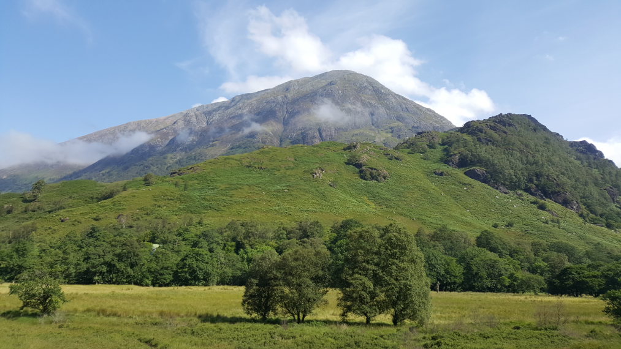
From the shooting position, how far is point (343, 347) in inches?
988

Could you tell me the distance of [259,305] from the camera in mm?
35750

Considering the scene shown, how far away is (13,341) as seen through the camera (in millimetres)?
25750

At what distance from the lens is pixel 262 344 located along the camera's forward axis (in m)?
26.1

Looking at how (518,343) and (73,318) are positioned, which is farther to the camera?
(73,318)

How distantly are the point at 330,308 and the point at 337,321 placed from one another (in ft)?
36.7

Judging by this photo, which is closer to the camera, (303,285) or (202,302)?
(303,285)

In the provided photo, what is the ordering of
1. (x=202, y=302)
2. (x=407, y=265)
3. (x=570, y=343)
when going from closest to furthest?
(x=570, y=343)
(x=407, y=265)
(x=202, y=302)

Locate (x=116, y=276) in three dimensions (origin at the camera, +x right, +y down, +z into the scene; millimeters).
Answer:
(-44156, 23266, 72125)

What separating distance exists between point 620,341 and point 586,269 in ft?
235

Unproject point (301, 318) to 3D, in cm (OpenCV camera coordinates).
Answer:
(-109, 1710, 3747)

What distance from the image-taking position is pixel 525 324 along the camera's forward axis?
31984 millimetres

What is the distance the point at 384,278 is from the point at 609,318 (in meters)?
27.6

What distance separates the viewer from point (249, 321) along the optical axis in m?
35.2

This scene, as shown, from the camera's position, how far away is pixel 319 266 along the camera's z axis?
3584cm

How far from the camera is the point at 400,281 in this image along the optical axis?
106 ft

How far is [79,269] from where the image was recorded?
7075cm

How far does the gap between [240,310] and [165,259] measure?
44822mm

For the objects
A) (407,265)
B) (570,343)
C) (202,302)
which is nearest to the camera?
(570,343)

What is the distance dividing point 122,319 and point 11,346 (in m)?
10.8

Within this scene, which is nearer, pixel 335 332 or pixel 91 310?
pixel 335 332

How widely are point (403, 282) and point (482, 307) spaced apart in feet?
78.3

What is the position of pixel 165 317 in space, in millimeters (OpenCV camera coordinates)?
(-16403, 16229, 35875)
